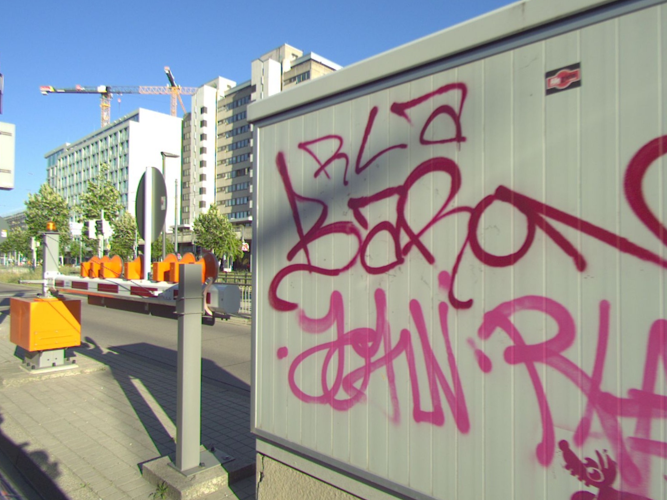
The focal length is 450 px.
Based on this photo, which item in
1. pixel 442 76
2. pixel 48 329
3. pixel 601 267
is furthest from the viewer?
pixel 48 329

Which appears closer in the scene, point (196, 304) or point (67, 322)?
point (67, 322)

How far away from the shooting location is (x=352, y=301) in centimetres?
879

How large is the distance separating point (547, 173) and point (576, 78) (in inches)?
10.6

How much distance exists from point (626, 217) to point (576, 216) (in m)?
0.12

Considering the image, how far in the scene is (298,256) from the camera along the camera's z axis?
6.74 ft

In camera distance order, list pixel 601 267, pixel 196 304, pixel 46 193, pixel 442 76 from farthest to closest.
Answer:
pixel 46 193, pixel 196 304, pixel 442 76, pixel 601 267

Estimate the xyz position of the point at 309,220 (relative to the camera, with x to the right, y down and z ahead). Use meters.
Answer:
(-0.09, -0.12, 1.82)

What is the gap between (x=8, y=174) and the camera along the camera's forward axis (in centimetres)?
890

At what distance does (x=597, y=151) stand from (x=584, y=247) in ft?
0.83

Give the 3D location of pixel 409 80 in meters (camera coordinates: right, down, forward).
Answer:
(0.26, -0.57, 1.56)

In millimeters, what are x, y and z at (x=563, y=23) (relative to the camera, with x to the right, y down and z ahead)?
(635, -607, 1227)

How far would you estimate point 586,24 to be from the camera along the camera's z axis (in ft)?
3.95

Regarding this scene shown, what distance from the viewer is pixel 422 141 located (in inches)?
65.9

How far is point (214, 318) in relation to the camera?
11.0 meters

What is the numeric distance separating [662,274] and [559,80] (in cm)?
62

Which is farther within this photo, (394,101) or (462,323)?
(462,323)

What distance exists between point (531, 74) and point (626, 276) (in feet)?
2.16

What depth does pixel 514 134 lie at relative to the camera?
128cm

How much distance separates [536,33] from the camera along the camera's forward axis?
4.16 ft

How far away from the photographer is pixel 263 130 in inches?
80.8

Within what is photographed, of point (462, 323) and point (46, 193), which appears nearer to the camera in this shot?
point (462, 323)

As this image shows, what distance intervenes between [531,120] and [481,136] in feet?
0.89
